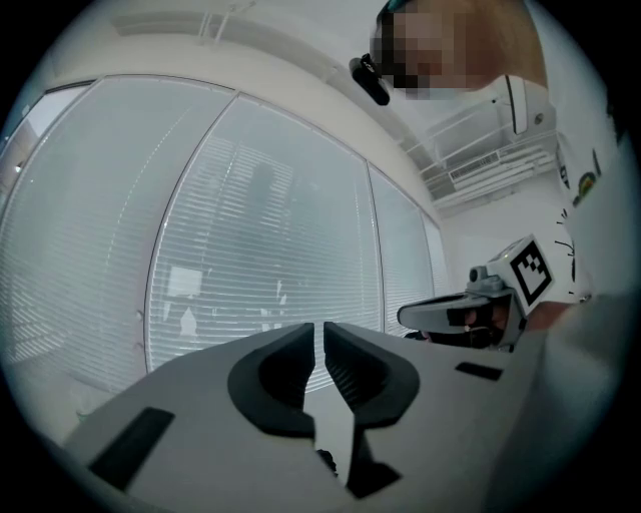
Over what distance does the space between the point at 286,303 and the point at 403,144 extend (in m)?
3.215

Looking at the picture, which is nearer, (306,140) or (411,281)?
(306,140)

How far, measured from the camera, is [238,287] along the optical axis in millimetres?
470

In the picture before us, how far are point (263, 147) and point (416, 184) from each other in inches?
96.00

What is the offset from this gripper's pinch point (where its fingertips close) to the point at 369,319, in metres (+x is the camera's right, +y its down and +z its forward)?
(0.269, 0.314, 0.689)

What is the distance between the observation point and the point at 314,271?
665 millimetres

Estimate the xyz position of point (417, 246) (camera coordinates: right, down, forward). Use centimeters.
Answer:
(102.8, -8.1, 144.6)

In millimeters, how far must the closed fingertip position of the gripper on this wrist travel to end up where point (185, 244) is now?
532

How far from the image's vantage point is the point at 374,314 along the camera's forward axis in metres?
0.828

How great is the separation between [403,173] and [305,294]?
2.143 m

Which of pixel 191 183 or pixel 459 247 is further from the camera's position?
pixel 459 247

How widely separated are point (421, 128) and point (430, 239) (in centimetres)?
177.8

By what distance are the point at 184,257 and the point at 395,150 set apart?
2.769 meters

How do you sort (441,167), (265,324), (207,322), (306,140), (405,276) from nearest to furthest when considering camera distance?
(207,322), (265,324), (306,140), (405,276), (441,167)

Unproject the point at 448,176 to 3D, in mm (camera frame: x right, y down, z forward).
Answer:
(2697, -1646, 2415)

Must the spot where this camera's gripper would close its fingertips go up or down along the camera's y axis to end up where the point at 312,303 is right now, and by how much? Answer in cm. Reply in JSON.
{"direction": "down", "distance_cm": 15.4}

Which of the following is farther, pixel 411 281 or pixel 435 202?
pixel 435 202

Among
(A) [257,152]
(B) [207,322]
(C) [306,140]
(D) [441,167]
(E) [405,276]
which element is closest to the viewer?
(B) [207,322]

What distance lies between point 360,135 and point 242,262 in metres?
1.684

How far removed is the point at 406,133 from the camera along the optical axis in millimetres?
1935

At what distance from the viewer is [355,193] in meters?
0.977

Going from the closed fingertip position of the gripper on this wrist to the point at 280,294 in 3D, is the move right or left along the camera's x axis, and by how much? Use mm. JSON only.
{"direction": "left", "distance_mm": 158}

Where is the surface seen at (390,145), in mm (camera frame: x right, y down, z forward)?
(1048, -1640, 1866)

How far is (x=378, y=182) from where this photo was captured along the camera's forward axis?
4.072ft

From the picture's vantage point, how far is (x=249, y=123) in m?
0.618

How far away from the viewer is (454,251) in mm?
2460

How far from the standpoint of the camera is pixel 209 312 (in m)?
0.397
